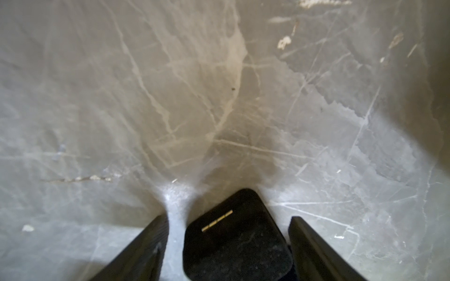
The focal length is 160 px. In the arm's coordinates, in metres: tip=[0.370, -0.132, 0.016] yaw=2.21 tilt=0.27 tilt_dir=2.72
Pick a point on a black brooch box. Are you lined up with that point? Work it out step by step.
Black brooch box: at (233, 238)
Going straight down, the gripper lands at: (226, 225)
Gap right in the picture ≈ 0.001 m
Gap up in the picture ≈ 0.000 m
Picture right, in the arm's axes = (cos(yaw), sin(yaw)) = (cos(2.21), sin(2.21)) = (-0.597, 0.803)
Picture up, in the arm's axes = (-sin(yaw), cos(yaw)) = (-0.803, -0.597)
Move = gap right × picture right + gap up × picture up = 0.001 × (-0.597, 0.803) + 0.000 × (-0.803, -0.597) = (-0.001, 0.001) m
New position = tip + move = (0.370, -0.132) + (-0.001, 0.001) = (0.369, -0.131) m
Length of the move = √((-0.001)² + 0.001²) = 0.001 m
Lined up (within 0.02 m)? 0.001 < 0.02, so yes
